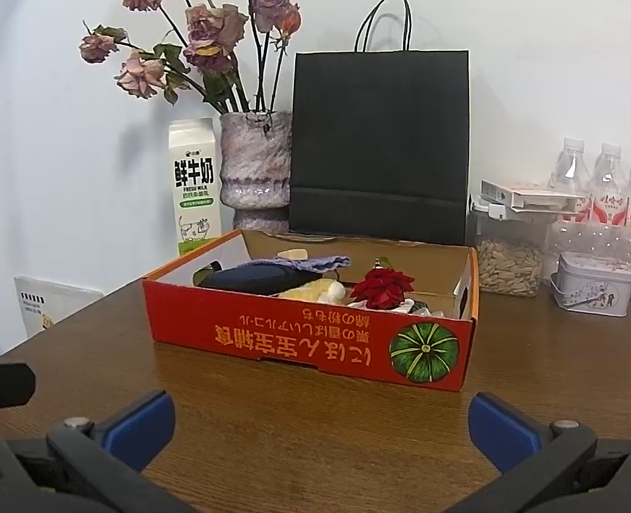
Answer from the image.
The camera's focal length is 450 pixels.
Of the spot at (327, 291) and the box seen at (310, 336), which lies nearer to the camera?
box seen at (310, 336)
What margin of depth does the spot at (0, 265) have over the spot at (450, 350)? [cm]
82.5
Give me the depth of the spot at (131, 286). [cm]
63.6
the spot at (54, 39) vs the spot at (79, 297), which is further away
spot at (79, 297)
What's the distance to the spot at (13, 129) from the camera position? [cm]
101.3
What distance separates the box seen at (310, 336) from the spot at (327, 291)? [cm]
7.9
